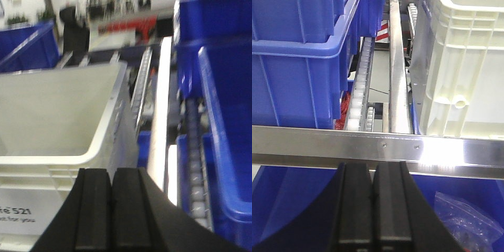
Between point 64,231 and the box @ 33,132, how far is it in cm? -> That's roughly 62.8 cm.
what is distance of the box @ 33,132 to the camera
Measure in cm. -> That's 66.6 cm.
Do you think point 141,97 or point 118,209 is closer to the camera? -> Looks like point 118,209.
From where the camera is, is point 83,119 the more distant one compared to point 122,188? -> yes
Depth reading at point 185,59 in cm? -> The camera is 72.3 cm from point 185,59.
For this image, determine the depth of point 168,102. Measure in cm. -> Somewhere near 74.8 cm.
Please tell me the depth of point 64,231 as seen from the camera. Measure in cm. -> Around 7.9 cm.
Judging from the image, how far is point 118,209 from point 83,119 in cm? -> Roughly 55.1 cm.
